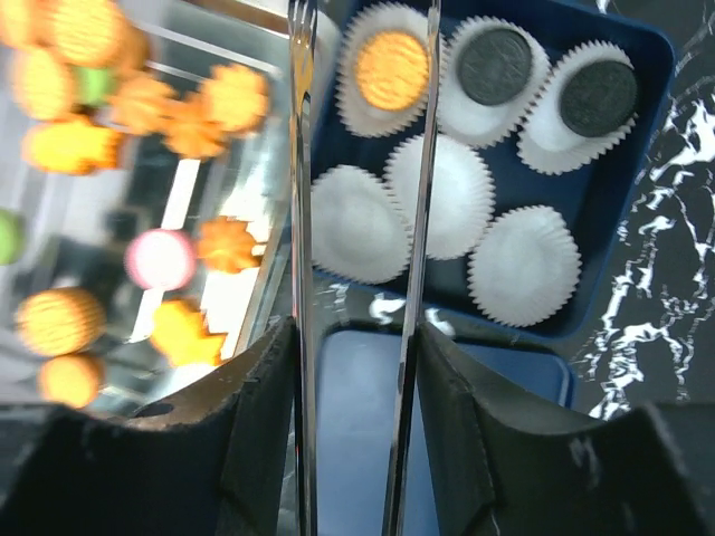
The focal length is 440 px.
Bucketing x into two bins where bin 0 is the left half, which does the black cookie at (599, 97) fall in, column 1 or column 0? column 1
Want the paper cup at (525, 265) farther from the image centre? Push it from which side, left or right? left
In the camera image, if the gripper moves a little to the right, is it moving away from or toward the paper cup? toward
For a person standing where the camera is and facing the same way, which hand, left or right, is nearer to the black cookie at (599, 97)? right
